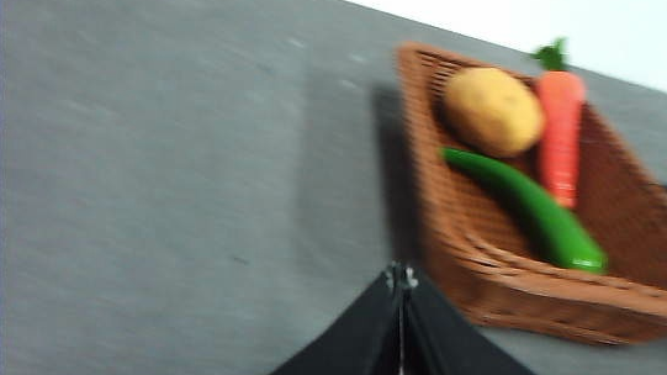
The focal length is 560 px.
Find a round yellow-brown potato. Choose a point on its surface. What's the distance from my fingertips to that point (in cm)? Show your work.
Where the fingertips would meet: pixel (405, 304), depth ~ 12.3 cm
Round yellow-brown potato: pixel (492, 109), depth ~ 43.1 cm
Ahead = object depth - fingertip depth = 43.1 - 12.3 = 30.8 cm
Right of the fingertips ~ 6.9 cm
Down from the fingertips ~ -7.6 cm
Straight-line distance = sqrt(ahead**2 + right**2 + down**2) = sqrt(30.8**2 + 6.9**2 + (-7.6)**2) = 32.5 cm
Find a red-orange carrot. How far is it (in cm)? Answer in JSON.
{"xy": [562, 127], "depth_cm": 45.3}
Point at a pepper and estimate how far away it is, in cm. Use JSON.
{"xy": [527, 205], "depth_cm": 37.4}
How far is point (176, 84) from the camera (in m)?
0.406
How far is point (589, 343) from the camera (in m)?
0.328
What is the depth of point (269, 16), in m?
0.584
